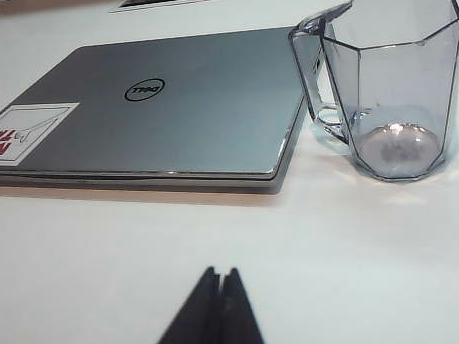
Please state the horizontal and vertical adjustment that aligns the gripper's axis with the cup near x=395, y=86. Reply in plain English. It's 7.7 cm right and 3.9 cm down.
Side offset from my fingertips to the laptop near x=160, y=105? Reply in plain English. 9.1 cm left, roughly.
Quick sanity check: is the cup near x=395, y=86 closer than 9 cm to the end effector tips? no
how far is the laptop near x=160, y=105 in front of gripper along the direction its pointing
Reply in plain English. Around 28.3 cm to go.
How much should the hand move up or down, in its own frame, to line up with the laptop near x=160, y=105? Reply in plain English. It's 12.7 cm down.
